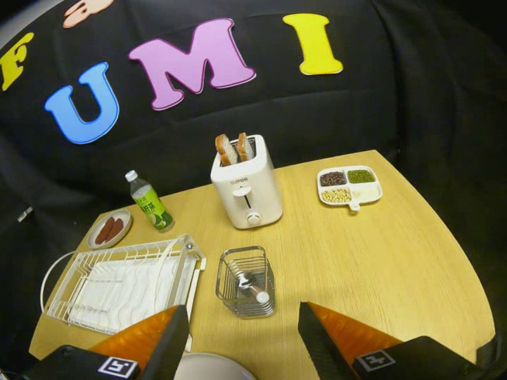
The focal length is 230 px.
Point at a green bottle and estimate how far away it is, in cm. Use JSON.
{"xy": [144, 194], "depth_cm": 54.9}
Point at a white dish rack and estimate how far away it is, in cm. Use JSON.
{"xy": [126, 282], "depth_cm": 49.2}
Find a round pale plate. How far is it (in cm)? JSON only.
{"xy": [122, 213], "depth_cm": 78.3}
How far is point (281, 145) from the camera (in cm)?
75.4
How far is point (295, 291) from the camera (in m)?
0.352
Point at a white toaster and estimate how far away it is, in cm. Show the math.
Position in the image: (245, 182)
Edges: (219, 193), (274, 174)
Size in pixels = √((274 - 219)² + (193 - 174)²) = 58 px
Real size ≈ 11.6 cm
Depth = focal length × real size / size in pixels = 230 × 11.6 / 58 = 46.0 cm
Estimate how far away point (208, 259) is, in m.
0.484
